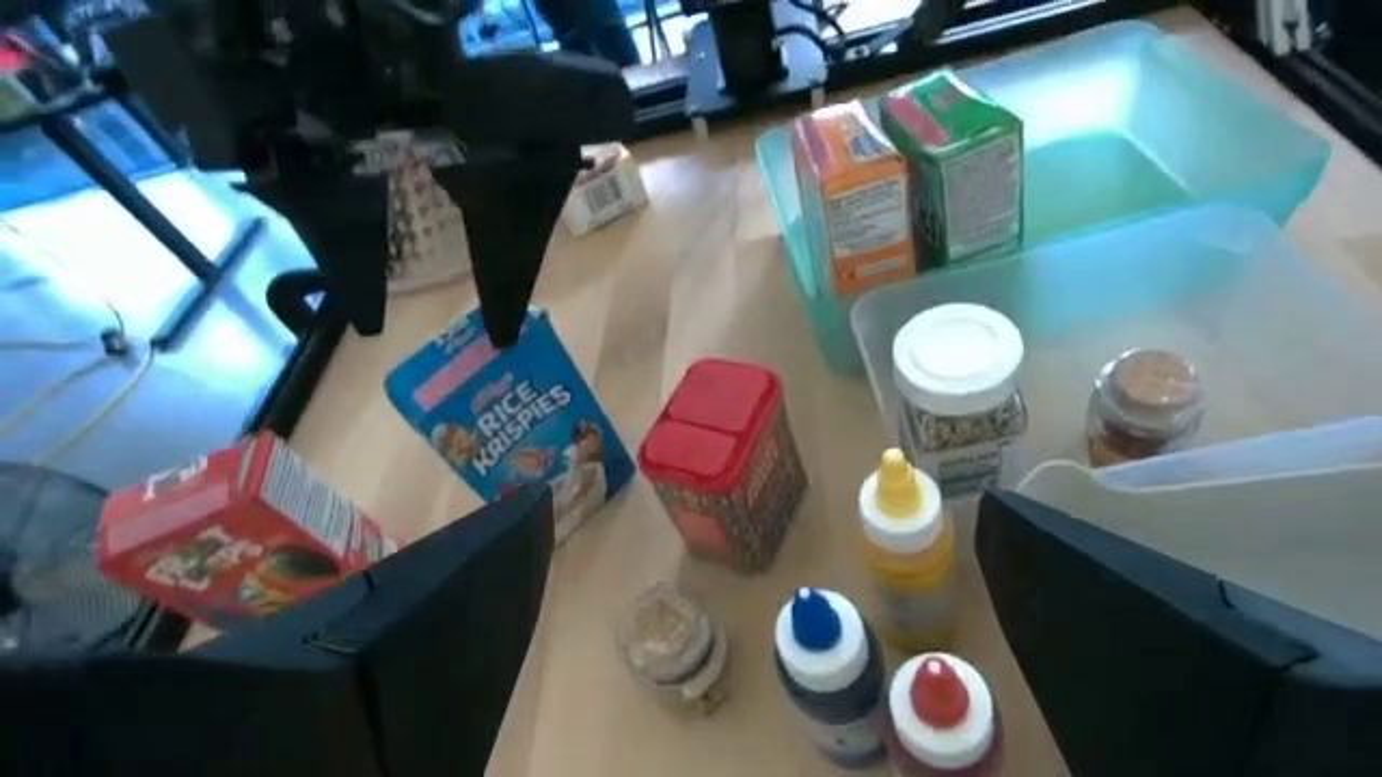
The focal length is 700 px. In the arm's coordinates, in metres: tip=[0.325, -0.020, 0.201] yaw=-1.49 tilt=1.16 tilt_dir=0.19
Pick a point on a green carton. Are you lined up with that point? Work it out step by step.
Green carton: pixel (957, 165)
Where the gripper would land, going straight down: below the picture
Offset right in the picture ≈ 0.090 m
Offset up in the picture ≈ 0.232 m
Picture right, in the arm's axes = (cos(yaw), sin(yaw)) = (cos(-1.49), sin(-1.49)) = (0.081, -0.997)
Picture up, in the arm's axes = (-sin(yaw), cos(yaw)) = (0.997, 0.081)
Move = offset right × picture right + offset up × picture up = 0.090 × (0.081, -0.997) + 0.232 × (0.997, 0.081) = (0.239, -0.071) m
Goal = tip + move = (0.325, -0.020) + (0.239, -0.071) = (0.564, -0.091) m
Length of the move = √(0.239² + (-0.071)²) = 0.249 m
Lined up (within 0.02 m)? 0.249 ≥ 0.02, so no
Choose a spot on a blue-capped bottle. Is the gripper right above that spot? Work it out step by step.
Blue-capped bottle: pixel (823, 661)
Where the gripper would land, going straight down: below the picture
Offset right in the picture ≈ -0.002 m
Offset up in the picture ≈ 0.028 m
Picture right, in the arm's axes = (cos(yaw), sin(yaw)) = (cos(-1.49), sin(-1.49)) = (0.081, -0.997)
Picture up, in the arm's axes = (-sin(yaw), cos(yaw)) = (0.997, 0.081)
Move = offset right × picture right + offset up × picture up = -0.002 × (0.081, -0.997) + 0.028 × (0.997, 0.081) = (0.028, 0.004) m
Goal = tip + move = (0.325, -0.020) + (0.028, 0.004) = (0.353, -0.016) m
Length of the move = √(0.028² + 0.004²) = 0.028 m
Lined up (within 0.02 m)? 0.028 ≥ 0.02, so no
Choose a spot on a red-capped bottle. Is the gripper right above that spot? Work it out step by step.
Red-capped bottle: pixel (940, 715)
Where the gripper would land, going straight down: below the picture
Offset right in the picture ≈ 0.028 m
Offset up in the picture ≈ 0.008 m
Picture right, in the arm's axes = (cos(yaw), sin(yaw)) = (cos(-1.49), sin(-1.49)) = (0.081, -0.997)
Picture up, in the arm's axes = (-sin(yaw), cos(yaw)) = (0.997, 0.081)
Move = offset right × picture right + offset up × picture up = 0.028 × (0.081, -0.997) + 0.008 × (0.997, 0.081) = (0.010, -0.027) m
Goal = tip + move = (0.325, -0.020) + (0.010, -0.027) = (0.335, -0.047) m
Length of the move = √(0.010² + (-0.027)²) = 0.029 m
Lined up (within 0.02 m)? 0.029 ≥ 0.02, so no
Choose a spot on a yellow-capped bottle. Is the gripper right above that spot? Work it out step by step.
Yellow-capped bottle: pixel (903, 525)
Where the gripper would land, going straight down: below the picture
Offset right in the picture ≈ 0.030 m
Offset up in the picture ≈ 0.070 m
Picture right, in the arm's axes = (cos(yaw), sin(yaw)) = (cos(-1.49), sin(-1.49)) = (0.081, -0.997)
Picture up, in the arm's axes = (-sin(yaw), cos(yaw)) = (0.997, 0.081)
Move = offset right × picture right + offset up × picture up = 0.030 × (0.081, -0.997) + 0.070 × (0.997, 0.081) = (0.072, -0.024) m
Goal = tip + move = (0.325, -0.020) + (0.072, -0.024) = (0.397, -0.044) m
Length of the move = √(0.072² + (-0.024)²) = 0.076 m
Lined up (within 0.02 m)? 0.076 ≥ 0.02, so no
